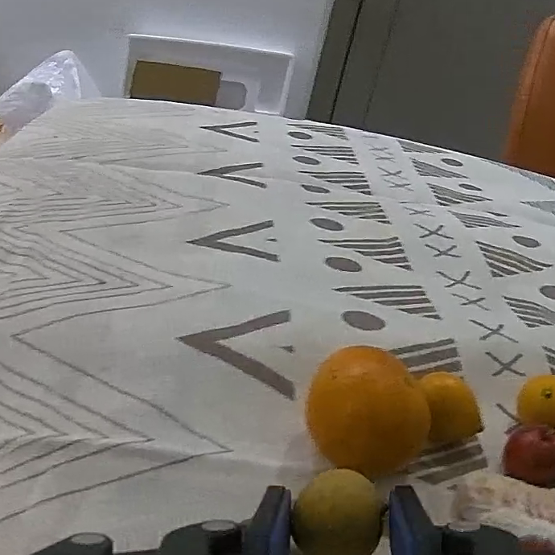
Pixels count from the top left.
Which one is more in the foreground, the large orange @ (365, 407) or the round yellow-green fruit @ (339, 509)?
The round yellow-green fruit
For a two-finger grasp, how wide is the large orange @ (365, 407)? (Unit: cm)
3.6cm
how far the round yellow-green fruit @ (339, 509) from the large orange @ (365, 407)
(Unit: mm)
46mm
